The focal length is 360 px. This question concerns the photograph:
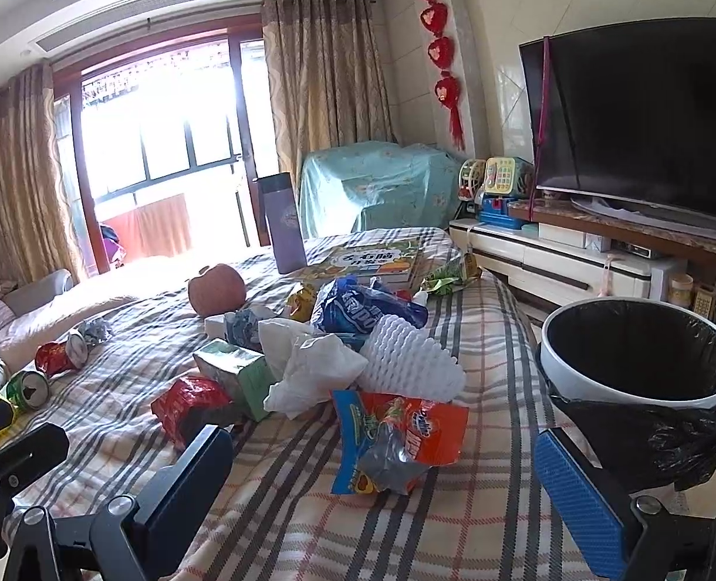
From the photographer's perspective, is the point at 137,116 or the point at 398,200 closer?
the point at 398,200

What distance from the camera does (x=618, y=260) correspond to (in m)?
1.01

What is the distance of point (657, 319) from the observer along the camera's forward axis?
29.5cm

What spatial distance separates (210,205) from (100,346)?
12.062ft

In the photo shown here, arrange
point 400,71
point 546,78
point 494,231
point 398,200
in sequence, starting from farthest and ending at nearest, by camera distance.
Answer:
point 400,71, point 398,200, point 494,231, point 546,78

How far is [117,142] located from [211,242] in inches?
66.70

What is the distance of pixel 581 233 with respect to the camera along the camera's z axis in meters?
1.17

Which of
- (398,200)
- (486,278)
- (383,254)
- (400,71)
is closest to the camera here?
(486,278)

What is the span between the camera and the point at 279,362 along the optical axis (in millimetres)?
265

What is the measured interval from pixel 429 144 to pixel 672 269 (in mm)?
1928

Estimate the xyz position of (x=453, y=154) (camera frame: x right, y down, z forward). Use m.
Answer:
(0.578, -0.858, 2.089)

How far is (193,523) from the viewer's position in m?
0.07

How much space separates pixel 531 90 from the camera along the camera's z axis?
4.261 ft

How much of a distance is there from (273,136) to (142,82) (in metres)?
1.67

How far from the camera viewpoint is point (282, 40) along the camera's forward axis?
218.0 centimetres

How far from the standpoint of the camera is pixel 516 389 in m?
0.25

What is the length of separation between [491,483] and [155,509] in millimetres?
187

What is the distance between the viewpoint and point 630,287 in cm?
94.6

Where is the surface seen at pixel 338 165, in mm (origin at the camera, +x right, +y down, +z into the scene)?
(-130, -810, 2245)

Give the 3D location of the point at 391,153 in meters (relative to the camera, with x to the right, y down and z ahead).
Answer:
(0.200, -0.876, 2.189)

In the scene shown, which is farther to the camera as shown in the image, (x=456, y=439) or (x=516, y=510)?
(x=456, y=439)

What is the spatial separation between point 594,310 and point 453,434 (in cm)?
25.0

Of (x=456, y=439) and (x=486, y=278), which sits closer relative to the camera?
(x=456, y=439)
